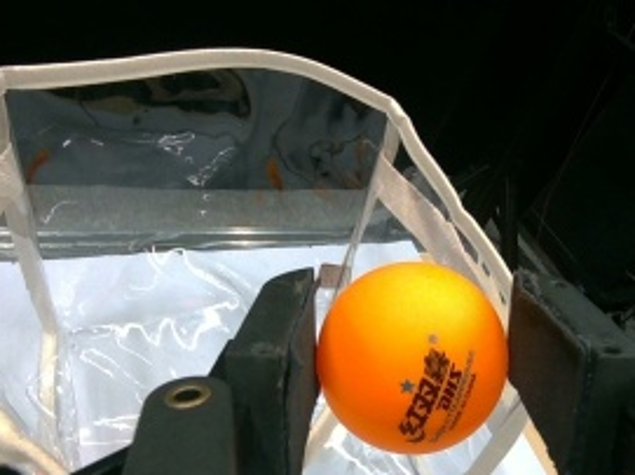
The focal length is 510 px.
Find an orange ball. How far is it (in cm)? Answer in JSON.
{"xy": [413, 356], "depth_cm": 7.6}
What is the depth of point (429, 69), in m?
1.36
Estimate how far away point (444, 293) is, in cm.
8.1
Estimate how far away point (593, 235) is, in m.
1.51
